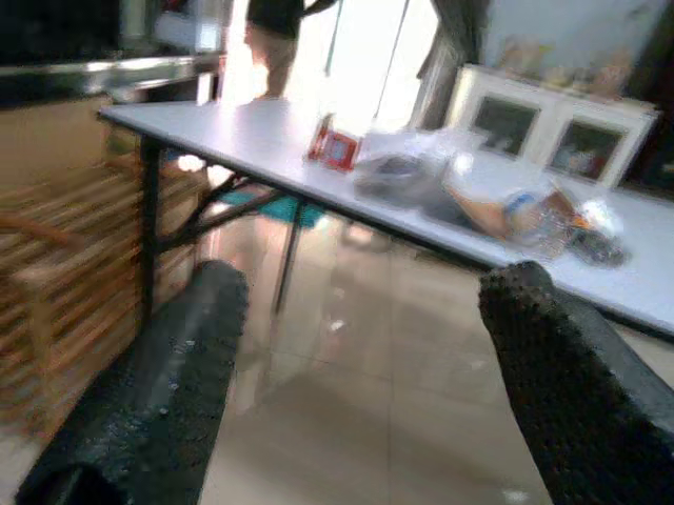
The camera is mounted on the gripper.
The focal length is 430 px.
Prompt: I'd like the distance from the camera to the squashed bottle @ 533,209.
(1) 0.290 m
(2) 0.102 m
(3) 0.172 m
(4) 0.490 m
Response: (4)

Prompt: I'd like the distance from the camera to the spot at 47,262.
(1) 0.674 m
(2) 0.363 m
Response: (1)

Prompt: I'd like the distance from the camera to the spot at 412,218.
(1) 0.505 m
(2) 1.043 m
Response: (1)

Prompt: I'd like the distance from the camera to the spot at 592,422.
(1) 0.234 m
(2) 0.440 m
(3) 0.125 m
(4) 0.066 m
Response: (4)

Prompt: I'd like the distance from the camera to the spot at 514,211.
(1) 1.043 m
(2) 0.508 m
Response: (2)

